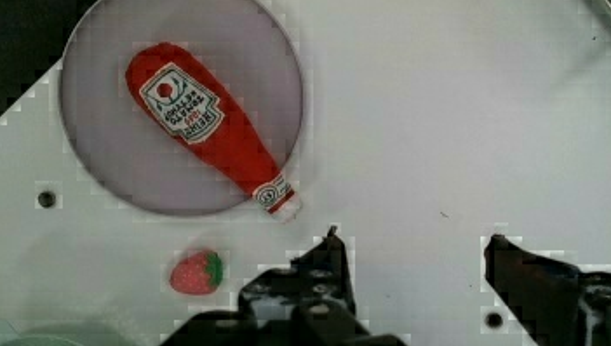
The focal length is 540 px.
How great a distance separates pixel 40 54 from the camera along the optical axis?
1.156m

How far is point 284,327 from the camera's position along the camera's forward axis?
109mm

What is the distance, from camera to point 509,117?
551mm

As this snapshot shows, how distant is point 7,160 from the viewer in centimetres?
54.2

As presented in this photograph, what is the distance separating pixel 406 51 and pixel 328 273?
1.483 ft

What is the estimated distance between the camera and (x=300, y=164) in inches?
21.45

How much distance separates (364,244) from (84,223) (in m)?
0.282

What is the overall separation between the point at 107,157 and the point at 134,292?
13.9 centimetres

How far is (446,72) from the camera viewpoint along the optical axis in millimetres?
547

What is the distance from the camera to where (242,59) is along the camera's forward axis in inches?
20.54

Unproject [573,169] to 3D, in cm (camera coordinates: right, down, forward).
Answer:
(27.6, -0.4, 55.1)

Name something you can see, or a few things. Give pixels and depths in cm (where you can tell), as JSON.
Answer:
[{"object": "ketchup", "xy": [206, 122]}, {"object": "white table", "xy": [423, 89], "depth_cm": 54.7}, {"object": "pale lilac plate", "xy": [101, 159], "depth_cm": 51.9}, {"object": "red strawberry toy", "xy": [195, 273], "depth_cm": 52.8}]

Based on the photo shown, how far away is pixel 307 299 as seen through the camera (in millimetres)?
116

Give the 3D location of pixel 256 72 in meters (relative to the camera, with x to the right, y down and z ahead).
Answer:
(-0.048, -0.099, 0.526)

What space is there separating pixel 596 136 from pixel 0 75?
1139 millimetres
